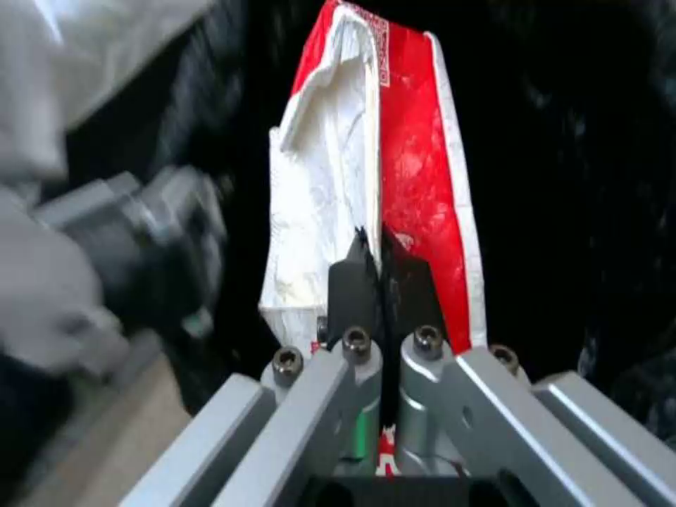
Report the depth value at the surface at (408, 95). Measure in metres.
About 0.152 m from the camera.
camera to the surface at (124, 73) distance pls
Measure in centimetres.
Its depth is about 48.5 cm.
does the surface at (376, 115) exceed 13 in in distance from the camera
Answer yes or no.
No.
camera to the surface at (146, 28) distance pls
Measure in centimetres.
48.1 cm.
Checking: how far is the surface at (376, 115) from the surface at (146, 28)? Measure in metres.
Looks like 0.490 m.
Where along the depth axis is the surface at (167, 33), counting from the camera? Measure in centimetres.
The surface at (167, 33) sits about 50.9 cm away.
